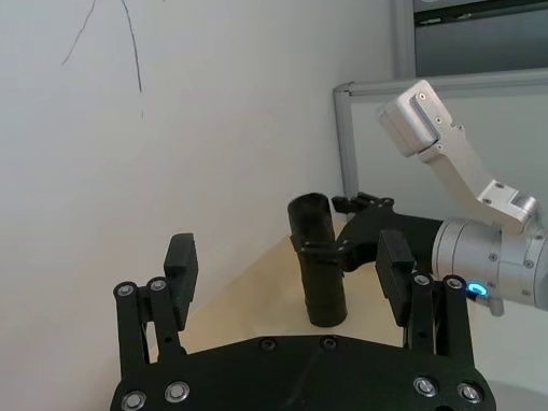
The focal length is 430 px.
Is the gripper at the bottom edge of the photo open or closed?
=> The gripper is open, with its two fingers spread apart.
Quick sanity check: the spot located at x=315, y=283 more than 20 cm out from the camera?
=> yes
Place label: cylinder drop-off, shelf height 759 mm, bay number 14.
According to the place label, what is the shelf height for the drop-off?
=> The shelf height on the label is 759 mm.
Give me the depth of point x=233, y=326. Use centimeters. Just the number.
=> 52.4
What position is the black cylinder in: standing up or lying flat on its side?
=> Standing roughly upright
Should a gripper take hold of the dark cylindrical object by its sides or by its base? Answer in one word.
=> Sides
